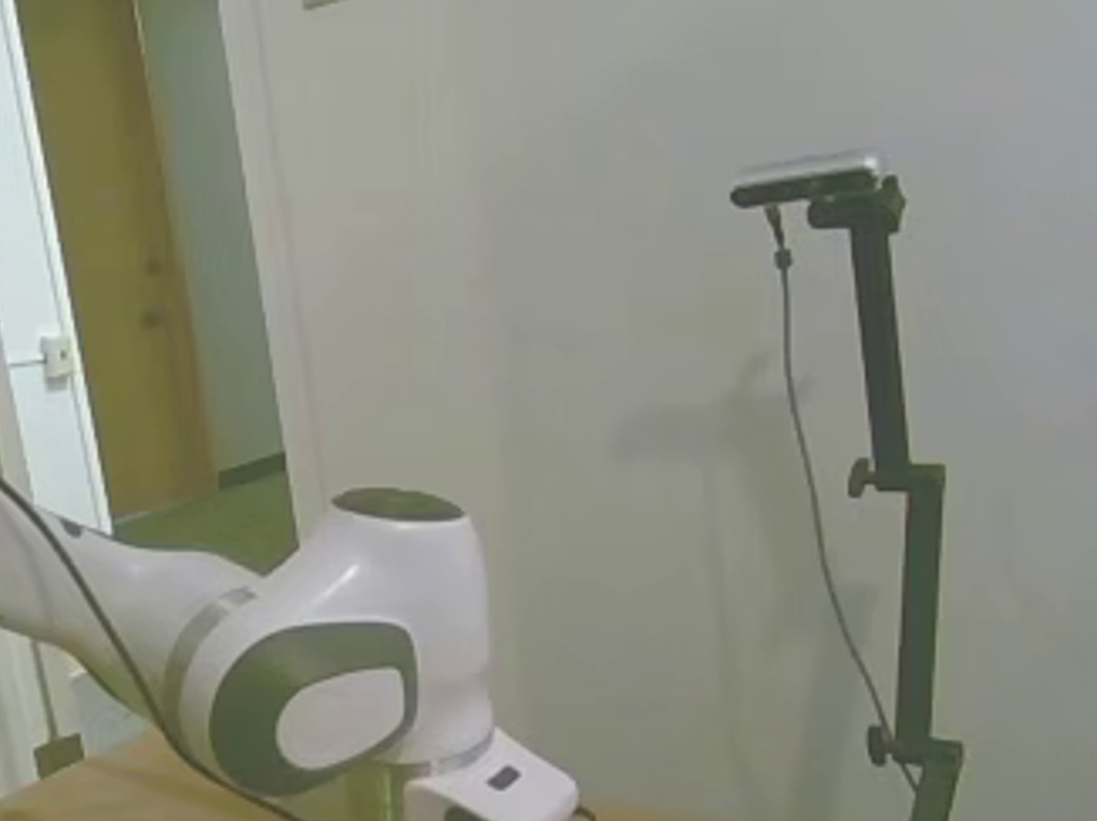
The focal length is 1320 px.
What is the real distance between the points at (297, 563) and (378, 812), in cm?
14.6
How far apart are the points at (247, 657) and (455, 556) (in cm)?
12.1
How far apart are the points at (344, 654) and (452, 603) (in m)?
0.073
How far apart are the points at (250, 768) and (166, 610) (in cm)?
9.8
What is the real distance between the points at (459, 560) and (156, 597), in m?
0.156
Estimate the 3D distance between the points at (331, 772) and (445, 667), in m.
0.083
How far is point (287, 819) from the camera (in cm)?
78.3
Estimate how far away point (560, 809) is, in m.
0.682
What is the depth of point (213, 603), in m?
0.643
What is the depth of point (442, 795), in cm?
67.6
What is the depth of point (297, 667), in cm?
60.2
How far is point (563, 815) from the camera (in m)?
0.683
